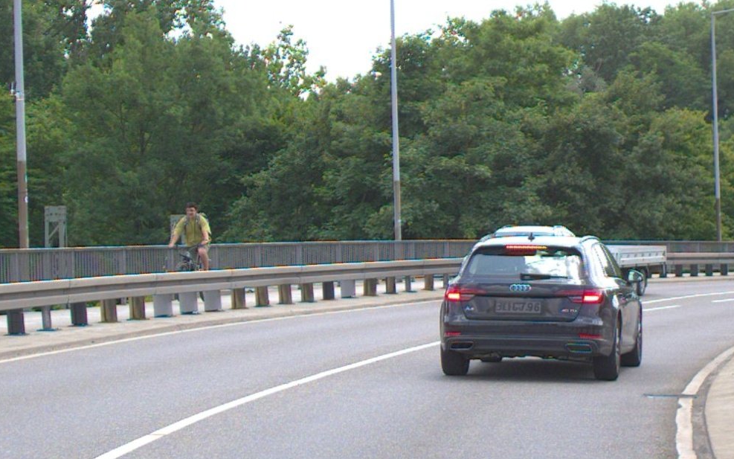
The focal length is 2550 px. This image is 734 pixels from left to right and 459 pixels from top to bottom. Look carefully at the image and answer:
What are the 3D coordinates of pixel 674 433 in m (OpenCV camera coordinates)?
(2.29, 1.51, 19.01)

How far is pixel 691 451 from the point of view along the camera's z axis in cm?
1740

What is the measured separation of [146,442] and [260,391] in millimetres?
5536

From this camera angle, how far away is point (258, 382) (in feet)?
78.6

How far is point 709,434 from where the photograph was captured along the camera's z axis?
18.8 m

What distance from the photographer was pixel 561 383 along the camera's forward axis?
81.5ft

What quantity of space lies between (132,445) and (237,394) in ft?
16.7

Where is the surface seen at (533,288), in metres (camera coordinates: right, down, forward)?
(1.60, 0.56, 24.45)

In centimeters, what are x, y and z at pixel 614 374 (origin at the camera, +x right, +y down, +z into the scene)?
(239, 139, 2462)

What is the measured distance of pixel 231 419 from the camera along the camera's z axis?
19.5 meters

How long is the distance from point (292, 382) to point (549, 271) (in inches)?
106

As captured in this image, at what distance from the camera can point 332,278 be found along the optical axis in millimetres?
44851

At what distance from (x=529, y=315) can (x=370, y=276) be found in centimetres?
2303

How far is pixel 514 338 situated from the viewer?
955 inches

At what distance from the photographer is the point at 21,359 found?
27155 mm

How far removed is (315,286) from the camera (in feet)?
145
